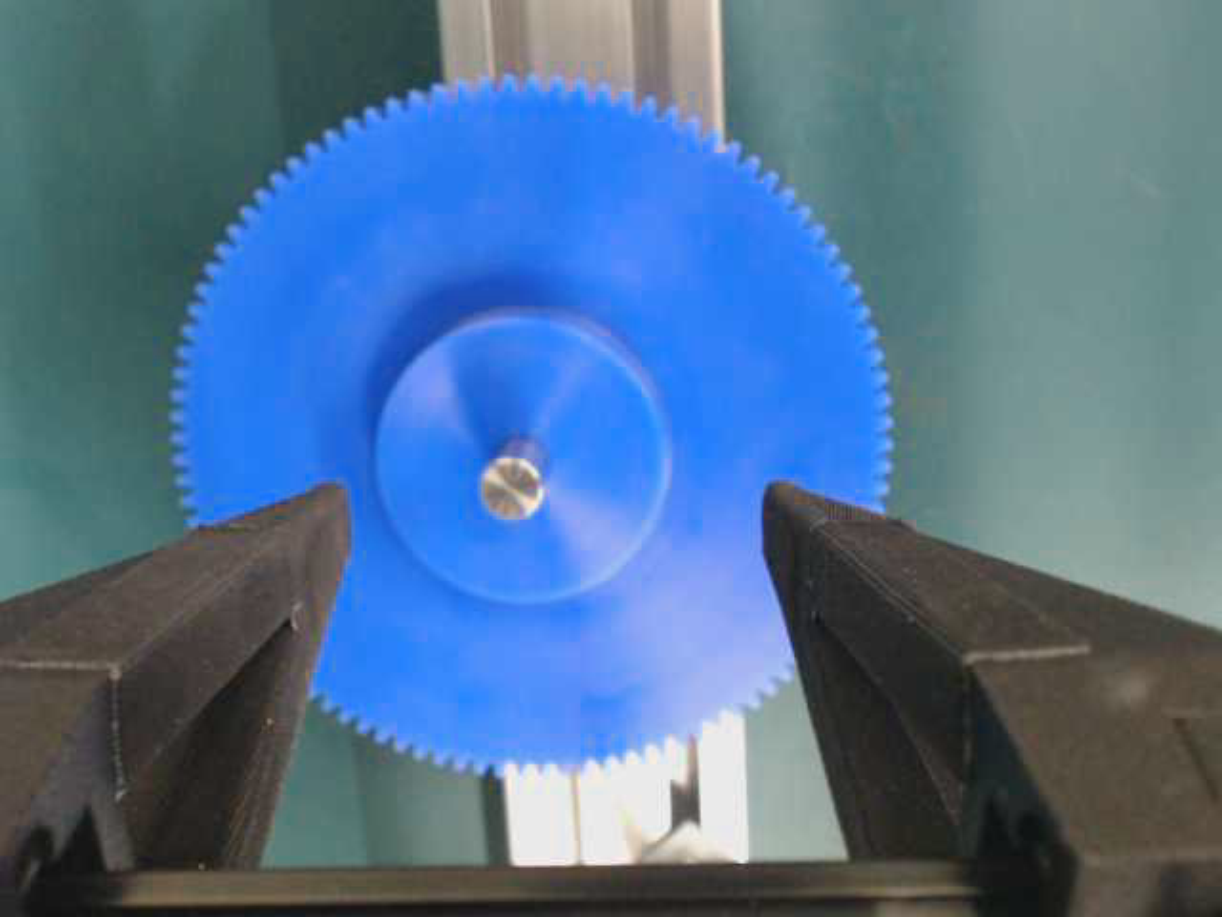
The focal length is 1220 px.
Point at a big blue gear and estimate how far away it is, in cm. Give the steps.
Location: (531, 276)
Edges: (328, 134), (749, 702)
Apparent span = sqrt((749 - 328)^2 + (702 - 134)^2) = 707 px
Real span ≈ 15.7 cm
Distance = focal length * real span / apparent span = 1220 * 15.7 / 707 = 27.1 cm
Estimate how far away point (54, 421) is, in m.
0.33
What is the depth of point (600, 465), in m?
0.26
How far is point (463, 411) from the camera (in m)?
0.26
